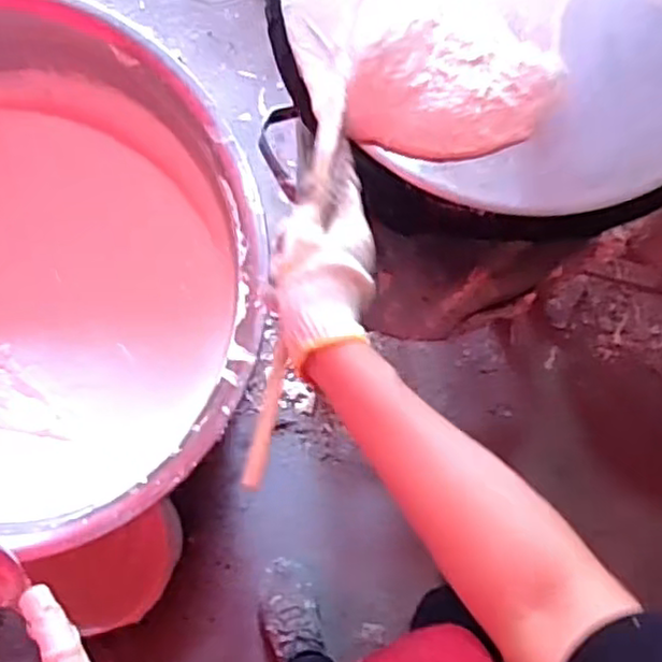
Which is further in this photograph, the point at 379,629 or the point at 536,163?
the point at 379,629

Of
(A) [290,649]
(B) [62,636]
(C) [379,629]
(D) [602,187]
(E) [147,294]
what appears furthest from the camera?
(C) [379,629]

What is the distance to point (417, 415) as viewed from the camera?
434 mm

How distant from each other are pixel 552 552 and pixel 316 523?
0.99 meters

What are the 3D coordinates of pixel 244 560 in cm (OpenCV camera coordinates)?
(-16.6, 44.1, 130.4)

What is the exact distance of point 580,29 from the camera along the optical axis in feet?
1.92

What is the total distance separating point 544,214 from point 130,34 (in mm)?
417

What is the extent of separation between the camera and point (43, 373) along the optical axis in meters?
0.77

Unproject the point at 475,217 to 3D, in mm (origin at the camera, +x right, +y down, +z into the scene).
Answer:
(109, -81, 583)

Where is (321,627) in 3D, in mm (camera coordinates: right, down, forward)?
(-19, 545, 1241)

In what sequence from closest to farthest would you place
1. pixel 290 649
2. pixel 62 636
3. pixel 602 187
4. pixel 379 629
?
pixel 62 636 < pixel 602 187 < pixel 290 649 < pixel 379 629

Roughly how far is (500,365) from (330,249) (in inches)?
39.46

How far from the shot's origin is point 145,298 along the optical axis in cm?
79.5

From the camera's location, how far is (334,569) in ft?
4.26

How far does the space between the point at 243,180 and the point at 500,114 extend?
0.25 metres

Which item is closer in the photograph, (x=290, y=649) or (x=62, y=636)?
(x=62, y=636)

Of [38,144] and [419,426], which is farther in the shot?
[38,144]

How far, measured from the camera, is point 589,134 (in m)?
0.57

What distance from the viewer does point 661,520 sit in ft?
4.68

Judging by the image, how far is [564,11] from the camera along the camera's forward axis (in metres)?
0.59

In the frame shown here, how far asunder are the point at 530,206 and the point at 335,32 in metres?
0.19

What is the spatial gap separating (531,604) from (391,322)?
2.105ft

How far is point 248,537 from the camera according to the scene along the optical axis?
51.75 inches
